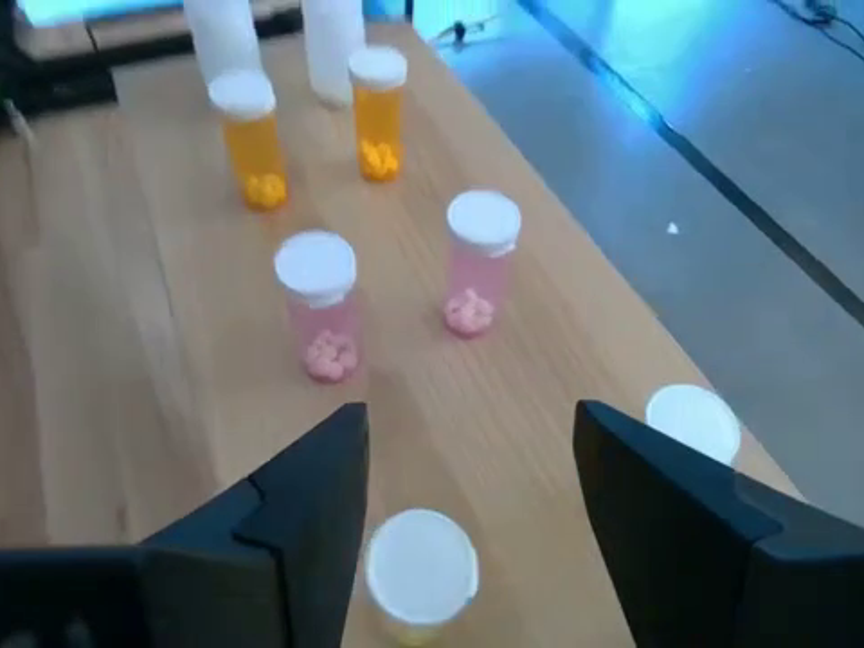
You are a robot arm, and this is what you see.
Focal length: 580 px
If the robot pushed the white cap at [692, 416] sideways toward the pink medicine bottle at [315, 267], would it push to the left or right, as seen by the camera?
left
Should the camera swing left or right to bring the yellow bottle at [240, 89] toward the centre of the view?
left
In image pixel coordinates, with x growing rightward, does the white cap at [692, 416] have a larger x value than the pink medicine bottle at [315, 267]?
yes
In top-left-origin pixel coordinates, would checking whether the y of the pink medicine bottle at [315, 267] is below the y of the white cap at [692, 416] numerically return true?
yes
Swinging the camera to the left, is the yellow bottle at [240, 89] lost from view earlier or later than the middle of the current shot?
later
